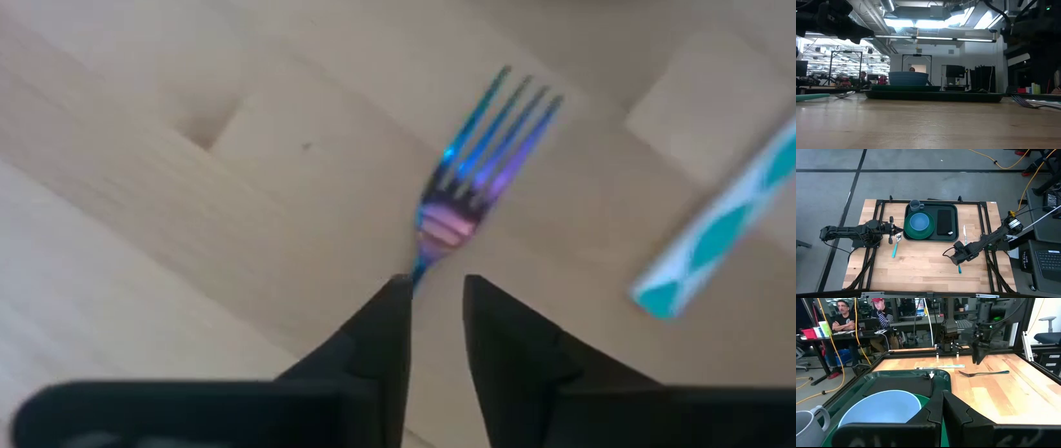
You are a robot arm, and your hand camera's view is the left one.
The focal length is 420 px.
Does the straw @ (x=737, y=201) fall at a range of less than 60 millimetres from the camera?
no
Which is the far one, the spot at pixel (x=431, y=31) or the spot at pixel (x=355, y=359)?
the spot at pixel (x=431, y=31)
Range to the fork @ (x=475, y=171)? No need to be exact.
~138 millimetres
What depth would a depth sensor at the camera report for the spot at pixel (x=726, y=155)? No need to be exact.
~132 millimetres
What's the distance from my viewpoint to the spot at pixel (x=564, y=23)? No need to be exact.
~129 millimetres
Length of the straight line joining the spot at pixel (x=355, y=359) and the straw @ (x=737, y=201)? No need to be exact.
~141 millimetres
